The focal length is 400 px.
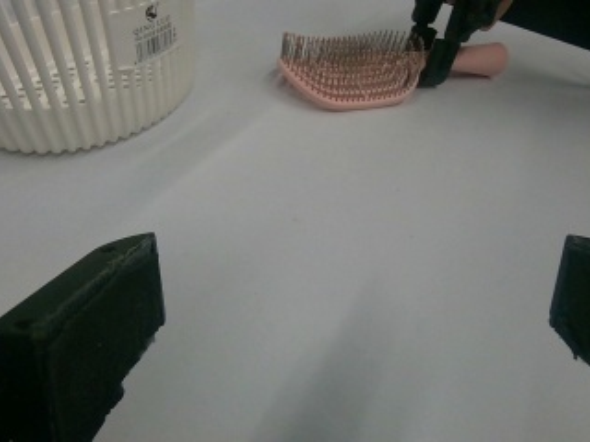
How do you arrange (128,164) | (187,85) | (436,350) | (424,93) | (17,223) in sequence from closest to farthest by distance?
(436,350)
(17,223)
(128,164)
(187,85)
(424,93)

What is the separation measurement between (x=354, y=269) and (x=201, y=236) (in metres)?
0.080

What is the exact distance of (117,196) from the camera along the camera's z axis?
22.0 cm

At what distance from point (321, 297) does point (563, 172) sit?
8.83 inches

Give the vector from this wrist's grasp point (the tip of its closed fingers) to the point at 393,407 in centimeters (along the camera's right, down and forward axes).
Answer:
(2.3, 6.9, 4.7)

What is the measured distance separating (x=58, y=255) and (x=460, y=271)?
0.657 ft

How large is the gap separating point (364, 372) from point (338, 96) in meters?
0.204

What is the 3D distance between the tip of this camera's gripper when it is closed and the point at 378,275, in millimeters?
97

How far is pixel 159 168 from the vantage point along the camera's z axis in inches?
9.35

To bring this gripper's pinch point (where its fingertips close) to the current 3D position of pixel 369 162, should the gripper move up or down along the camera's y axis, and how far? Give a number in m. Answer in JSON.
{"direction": "up", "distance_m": 0.046}

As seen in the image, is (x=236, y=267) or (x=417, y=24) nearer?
(x=236, y=267)

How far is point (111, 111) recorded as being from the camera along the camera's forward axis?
22.7 cm

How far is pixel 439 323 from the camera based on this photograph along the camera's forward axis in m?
0.189

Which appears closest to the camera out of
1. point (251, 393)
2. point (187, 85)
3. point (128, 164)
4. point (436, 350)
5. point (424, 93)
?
point (251, 393)

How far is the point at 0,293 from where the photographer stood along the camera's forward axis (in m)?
0.175

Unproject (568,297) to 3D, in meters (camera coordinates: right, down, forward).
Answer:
(0.060, 0.017, 0.083)

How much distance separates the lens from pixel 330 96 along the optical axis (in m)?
0.296

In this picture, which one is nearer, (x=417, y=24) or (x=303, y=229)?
(x=303, y=229)

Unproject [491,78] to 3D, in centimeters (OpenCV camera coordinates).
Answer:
(19.2, -14.0, 37.8)

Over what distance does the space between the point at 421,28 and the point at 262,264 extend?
0.269 meters

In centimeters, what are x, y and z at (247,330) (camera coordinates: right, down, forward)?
(-2.0, 4.8, 17.6)

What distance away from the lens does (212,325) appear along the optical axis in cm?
17.6

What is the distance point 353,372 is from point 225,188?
123 mm

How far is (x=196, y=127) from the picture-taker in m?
0.267

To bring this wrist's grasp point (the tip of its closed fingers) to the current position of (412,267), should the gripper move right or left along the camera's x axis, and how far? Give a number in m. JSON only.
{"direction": "right", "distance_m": 0.045}

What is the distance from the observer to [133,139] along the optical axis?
252 millimetres

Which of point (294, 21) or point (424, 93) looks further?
point (294, 21)
